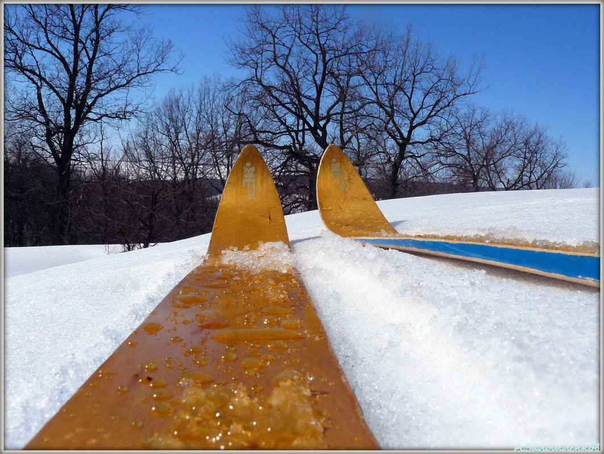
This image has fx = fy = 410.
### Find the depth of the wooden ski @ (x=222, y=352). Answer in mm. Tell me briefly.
In this image, the depth of the wooden ski @ (x=222, y=352) is roughly 166 mm.

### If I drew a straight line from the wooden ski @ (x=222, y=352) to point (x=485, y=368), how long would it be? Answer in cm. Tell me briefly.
Taking depth into account, the wooden ski @ (x=222, y=352) and point (x=485, y=368) are 9.8 cm apart.

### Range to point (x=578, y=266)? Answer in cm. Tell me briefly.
Along the camera's viewing axis, point (x=578, y=266) is 18.4 cm out.

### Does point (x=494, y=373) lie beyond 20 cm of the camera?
No.

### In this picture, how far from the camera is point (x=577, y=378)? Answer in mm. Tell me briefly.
The distance from the camera to point (x=577, y=378) is 121 mm.

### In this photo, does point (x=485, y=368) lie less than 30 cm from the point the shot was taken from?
Yes.

